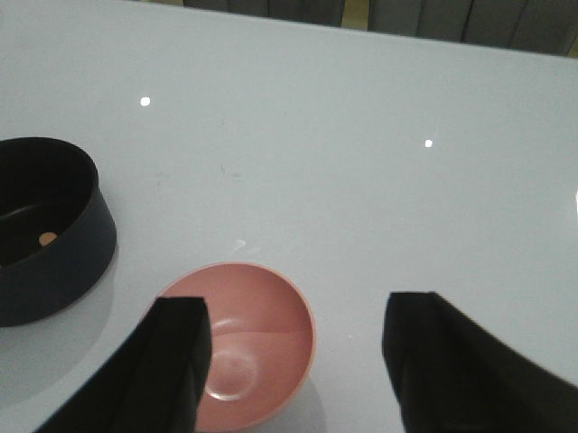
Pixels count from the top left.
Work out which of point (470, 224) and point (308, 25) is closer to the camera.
Point (470, 224).
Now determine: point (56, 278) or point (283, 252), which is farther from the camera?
Point (283, 252).
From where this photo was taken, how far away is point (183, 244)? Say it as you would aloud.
Four hundred sixty-five millimetres.
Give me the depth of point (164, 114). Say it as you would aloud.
Six hundred twenty-seven millimetres.
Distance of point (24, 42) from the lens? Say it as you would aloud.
Seven hundred seventy-seven millimetres.
